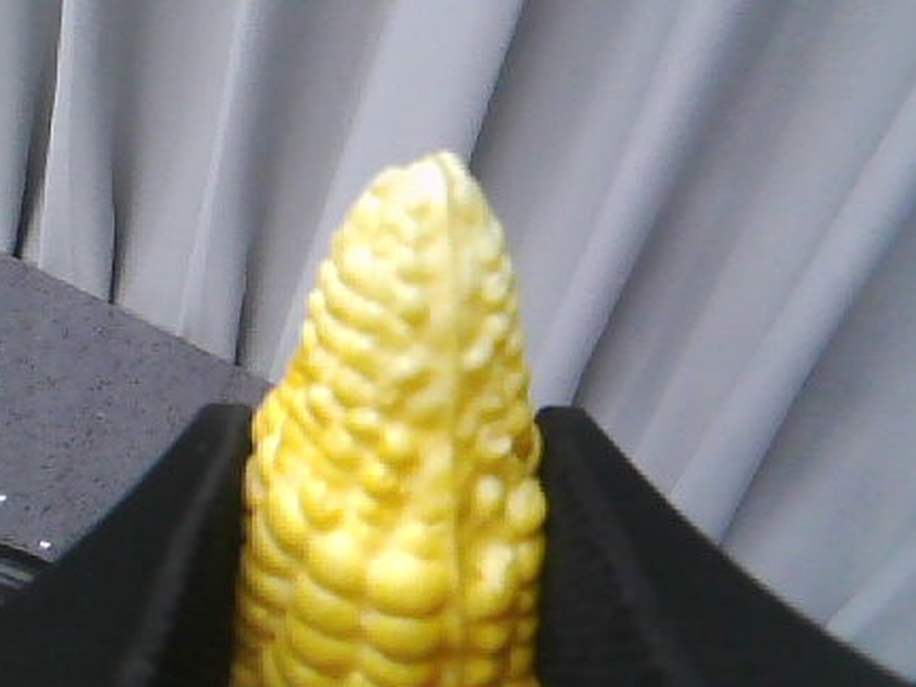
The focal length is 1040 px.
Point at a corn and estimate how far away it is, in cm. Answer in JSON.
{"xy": [393, 497], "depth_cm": 9.9}
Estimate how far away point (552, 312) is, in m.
0.69
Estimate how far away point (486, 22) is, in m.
0.61
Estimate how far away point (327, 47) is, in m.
0.68
